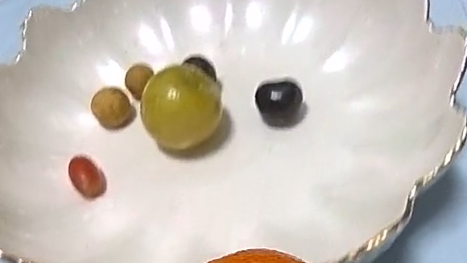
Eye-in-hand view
Input: Which side of the blueberry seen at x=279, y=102, right or left from the camera's view, is nearer to the green fruit seen at x=180, y=106 for a hand to reach in?
Output: Left.
Input: A curtain drawn sideways across the camera's view hides the green fruit seen at x=180, y=106 sooner than the blueberry. Was it drawn from the right or left?
Output: Left.
